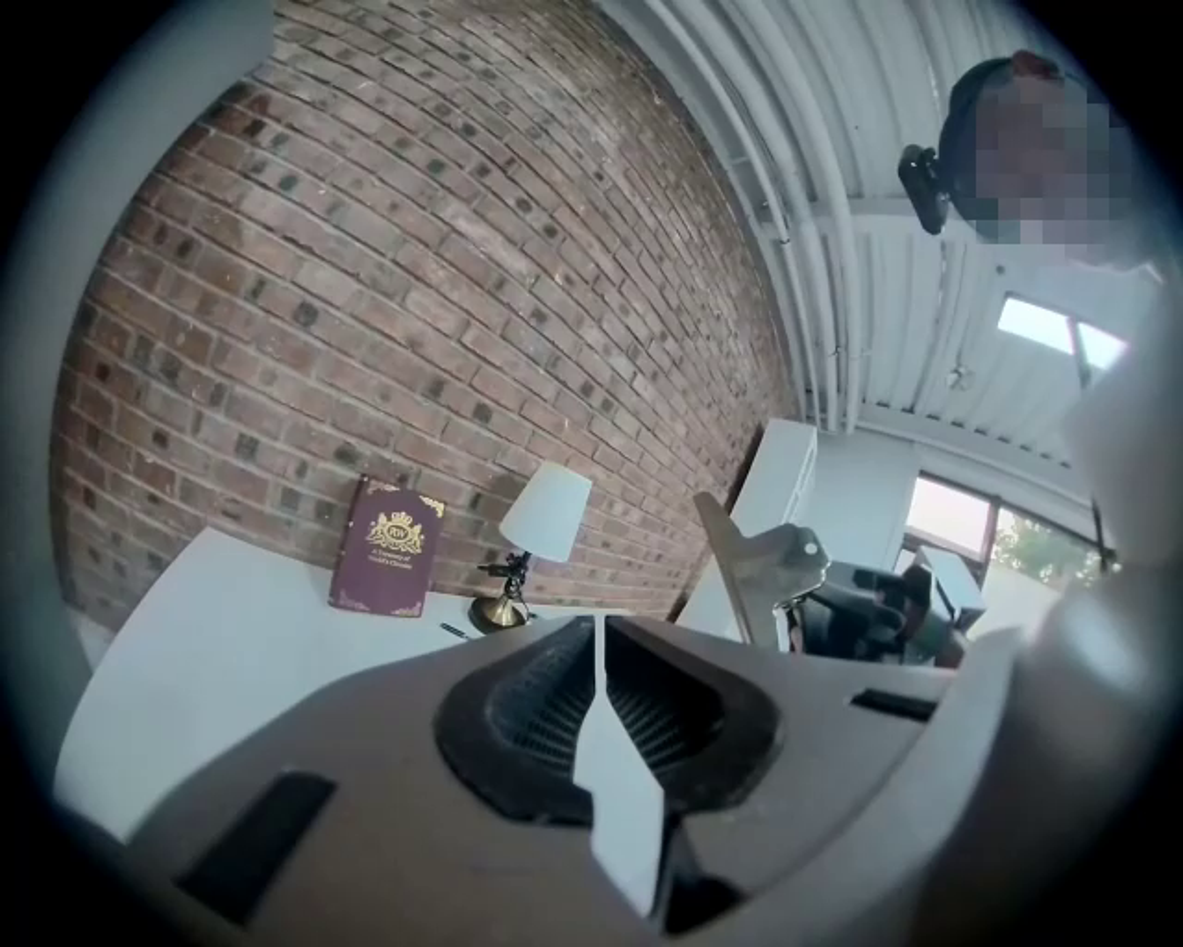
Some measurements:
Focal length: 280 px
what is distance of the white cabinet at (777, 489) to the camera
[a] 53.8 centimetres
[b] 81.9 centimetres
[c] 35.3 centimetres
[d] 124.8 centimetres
[d] 124.8 centimetres
